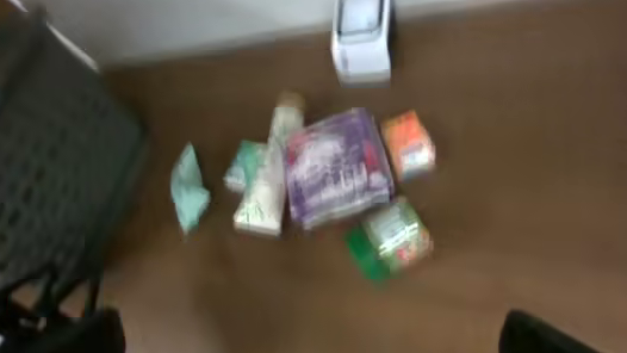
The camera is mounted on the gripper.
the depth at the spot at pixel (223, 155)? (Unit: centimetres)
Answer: 68.8 cm.
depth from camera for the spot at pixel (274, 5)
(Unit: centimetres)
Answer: 72.7 cm.
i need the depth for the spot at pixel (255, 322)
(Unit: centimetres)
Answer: 50.3 cm.
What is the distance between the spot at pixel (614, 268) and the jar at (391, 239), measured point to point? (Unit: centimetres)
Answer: 21.6 cm.
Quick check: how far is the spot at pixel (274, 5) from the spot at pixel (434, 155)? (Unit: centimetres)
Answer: 43.4 cm.
